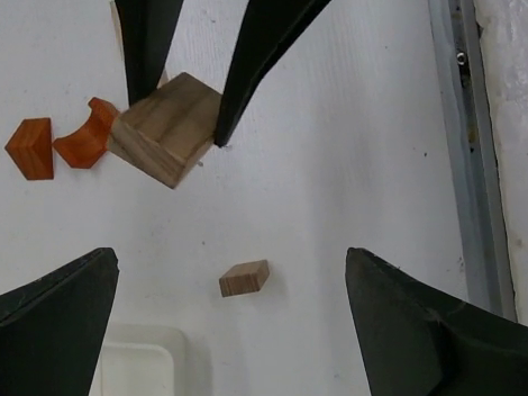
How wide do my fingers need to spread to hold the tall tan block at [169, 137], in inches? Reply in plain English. The tall tan block at [169, 137] has a width of 1.2 inches.
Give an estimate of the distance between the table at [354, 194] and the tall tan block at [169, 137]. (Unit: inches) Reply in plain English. The actual distance between the table at [354, 194] and the tall tan block at [169, 137] is close to 9.6 inches.
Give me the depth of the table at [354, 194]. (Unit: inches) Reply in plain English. Relative to the camera, the table at [354, 194] sits at a depth of 14.6 inches.
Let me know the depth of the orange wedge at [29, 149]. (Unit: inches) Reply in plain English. Measured from the camera, the orange wedge at [29, 149] is 15.4 inches away.
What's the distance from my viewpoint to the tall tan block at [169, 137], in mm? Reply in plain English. The tall tan block at [169, 137] appears at a camera distance of 159 millimetres.
